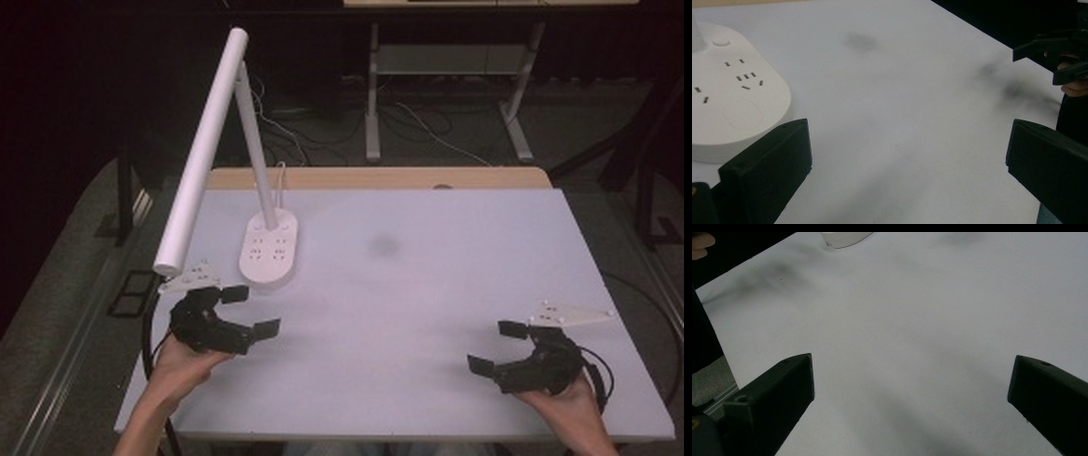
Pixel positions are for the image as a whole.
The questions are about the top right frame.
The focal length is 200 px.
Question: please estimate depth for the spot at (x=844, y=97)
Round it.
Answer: 10 inches

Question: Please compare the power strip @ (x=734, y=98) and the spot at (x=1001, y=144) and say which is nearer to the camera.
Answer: The power strip @ (x=734, y=98)

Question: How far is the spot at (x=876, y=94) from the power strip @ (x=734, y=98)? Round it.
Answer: 6 inches

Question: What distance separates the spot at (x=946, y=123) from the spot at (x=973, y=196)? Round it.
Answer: 4 inches

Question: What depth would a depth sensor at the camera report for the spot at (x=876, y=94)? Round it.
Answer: 11 inches

